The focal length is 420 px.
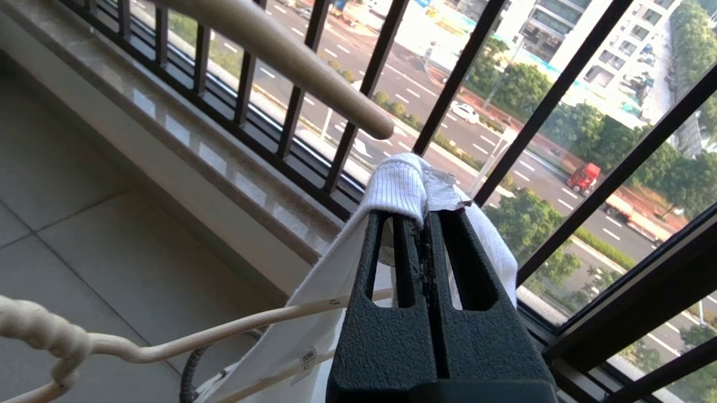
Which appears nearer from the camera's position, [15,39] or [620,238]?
[620,238]

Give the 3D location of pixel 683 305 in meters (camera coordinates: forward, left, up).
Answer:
(0.581, -0.472, -0.151)

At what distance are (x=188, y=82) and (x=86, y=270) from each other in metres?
0.477

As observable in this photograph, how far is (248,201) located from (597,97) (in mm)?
638

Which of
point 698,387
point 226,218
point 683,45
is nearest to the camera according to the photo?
point 683,45

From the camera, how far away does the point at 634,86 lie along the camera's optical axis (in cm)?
50.0

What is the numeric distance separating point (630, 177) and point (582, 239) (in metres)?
0.132

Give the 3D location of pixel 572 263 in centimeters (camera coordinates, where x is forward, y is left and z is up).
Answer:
(68.4, -36.0, -10.4)

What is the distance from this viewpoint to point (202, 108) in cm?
92.6

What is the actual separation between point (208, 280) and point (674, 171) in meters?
0.936

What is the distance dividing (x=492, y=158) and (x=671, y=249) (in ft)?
0.929

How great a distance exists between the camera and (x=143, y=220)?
107.0 cm

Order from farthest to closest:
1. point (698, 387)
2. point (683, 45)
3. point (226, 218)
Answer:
point (226, 218) > point (698, 387) > point (683, 45)

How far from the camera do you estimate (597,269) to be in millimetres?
669

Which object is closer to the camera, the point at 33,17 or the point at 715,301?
the point at 715,301

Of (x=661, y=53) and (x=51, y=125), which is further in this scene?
(x=51, y=125)

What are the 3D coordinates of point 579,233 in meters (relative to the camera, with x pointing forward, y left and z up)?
(0.647, -0.352, -0.051)

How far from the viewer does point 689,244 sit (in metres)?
0.542

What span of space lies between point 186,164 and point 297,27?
381 mm

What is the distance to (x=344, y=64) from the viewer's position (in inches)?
27.94

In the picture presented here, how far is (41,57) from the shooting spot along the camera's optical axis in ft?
3.456

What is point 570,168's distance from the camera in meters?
0.594

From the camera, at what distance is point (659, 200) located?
1.845 feet
